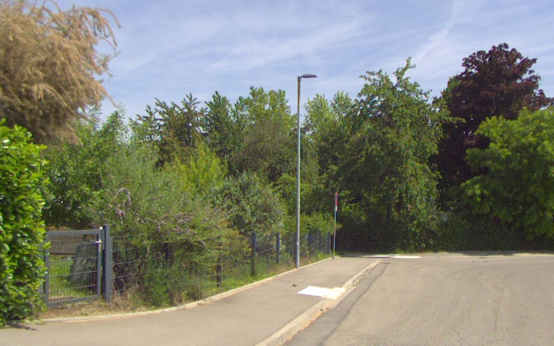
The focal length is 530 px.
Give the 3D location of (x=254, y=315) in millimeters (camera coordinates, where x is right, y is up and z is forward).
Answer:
(-339, -2107, 7977)

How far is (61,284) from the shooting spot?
346 inches

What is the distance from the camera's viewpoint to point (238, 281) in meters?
11.7

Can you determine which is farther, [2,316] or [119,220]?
[119,220]

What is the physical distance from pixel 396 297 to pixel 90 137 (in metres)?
8.50

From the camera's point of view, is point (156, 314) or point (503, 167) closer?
point (156, 314)

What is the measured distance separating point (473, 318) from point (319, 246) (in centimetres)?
1498

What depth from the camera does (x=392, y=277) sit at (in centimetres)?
1539

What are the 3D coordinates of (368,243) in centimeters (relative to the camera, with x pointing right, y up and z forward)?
(629, -468, 3602)

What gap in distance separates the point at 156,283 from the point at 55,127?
3.02 meters

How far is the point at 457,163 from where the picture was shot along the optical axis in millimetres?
46059

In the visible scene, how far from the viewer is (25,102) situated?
6806mm

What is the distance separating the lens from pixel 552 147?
3112cm

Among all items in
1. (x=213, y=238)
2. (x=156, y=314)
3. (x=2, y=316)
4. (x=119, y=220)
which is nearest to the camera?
(x=2, y=316)

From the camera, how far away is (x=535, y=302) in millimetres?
10346

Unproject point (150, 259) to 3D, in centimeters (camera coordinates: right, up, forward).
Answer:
(-214, -141, 885)

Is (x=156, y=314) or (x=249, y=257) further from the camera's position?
(x=249, y=257)

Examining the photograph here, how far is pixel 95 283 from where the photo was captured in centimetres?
775

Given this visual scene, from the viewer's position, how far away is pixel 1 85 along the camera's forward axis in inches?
262

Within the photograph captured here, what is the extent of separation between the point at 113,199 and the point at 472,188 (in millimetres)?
28421

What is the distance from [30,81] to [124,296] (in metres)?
3.31

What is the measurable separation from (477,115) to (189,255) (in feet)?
113

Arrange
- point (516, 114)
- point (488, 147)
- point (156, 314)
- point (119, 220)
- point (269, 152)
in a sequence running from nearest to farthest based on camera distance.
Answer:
point (156, 314) < point (119, 220) < point (488, 147) < point (516, 114) < point (269, 152)
